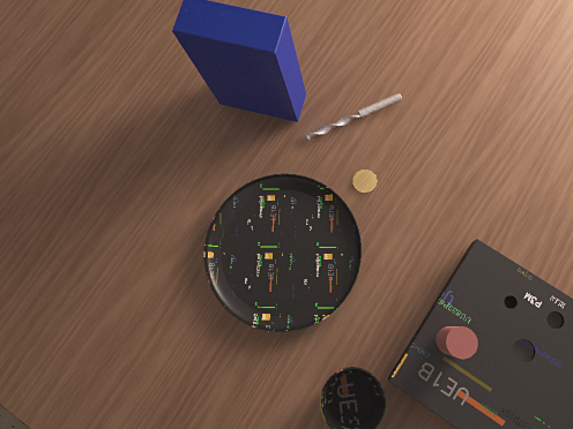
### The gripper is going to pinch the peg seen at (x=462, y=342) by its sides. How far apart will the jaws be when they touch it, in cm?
2.4

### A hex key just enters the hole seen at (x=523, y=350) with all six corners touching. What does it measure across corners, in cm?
1.9

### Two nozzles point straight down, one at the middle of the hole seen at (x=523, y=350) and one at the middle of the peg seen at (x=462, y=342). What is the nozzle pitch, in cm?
6.2

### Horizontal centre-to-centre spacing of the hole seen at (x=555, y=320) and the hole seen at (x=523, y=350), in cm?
3.9

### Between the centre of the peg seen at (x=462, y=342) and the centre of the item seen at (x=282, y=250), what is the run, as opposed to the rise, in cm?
17.0

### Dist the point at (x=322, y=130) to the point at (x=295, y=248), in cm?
12.0

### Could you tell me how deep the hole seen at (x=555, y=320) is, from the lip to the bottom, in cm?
0.6

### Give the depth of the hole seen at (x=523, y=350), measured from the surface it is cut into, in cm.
0.4

